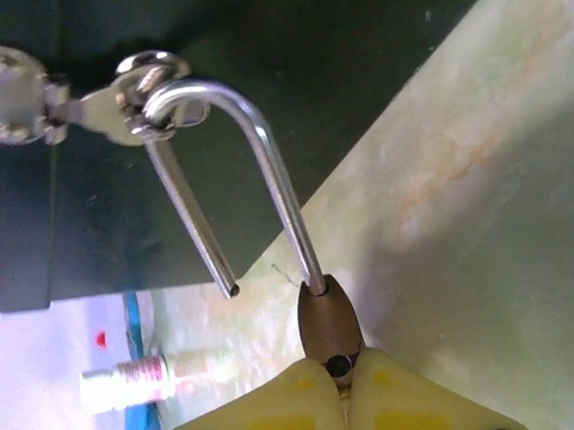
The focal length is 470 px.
If I drag the silver shackle straight toward the hasp, which way does it move in the image, right or left?
left
To come at the hasp from its side facing the gripper, should you approach it from its right or left, in the camera's view?
right
